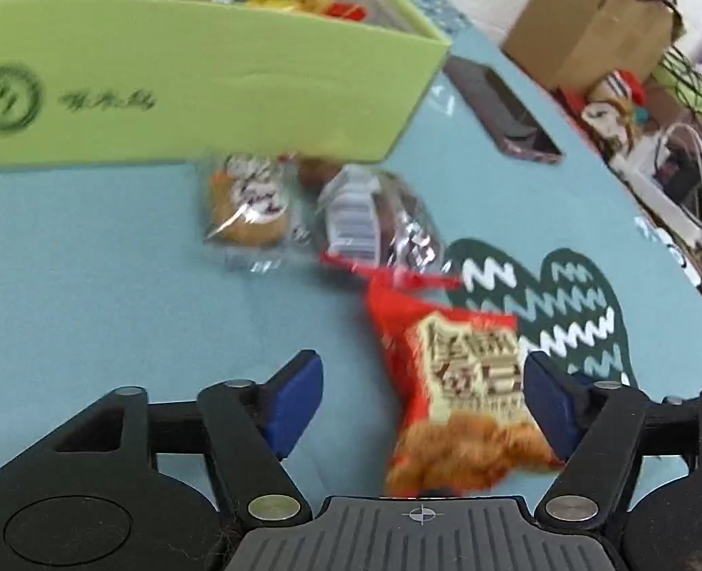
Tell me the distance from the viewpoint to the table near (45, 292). 18.3 cm
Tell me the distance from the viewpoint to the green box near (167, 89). 21.4 cm
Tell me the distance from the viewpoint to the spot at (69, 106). 19.7 cm
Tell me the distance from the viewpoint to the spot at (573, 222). 37.3 cm
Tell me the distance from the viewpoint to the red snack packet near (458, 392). 18.4 cm
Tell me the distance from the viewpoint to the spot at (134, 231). 21.9 cm
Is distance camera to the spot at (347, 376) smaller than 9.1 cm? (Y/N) N
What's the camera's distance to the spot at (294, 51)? 22.4 cm
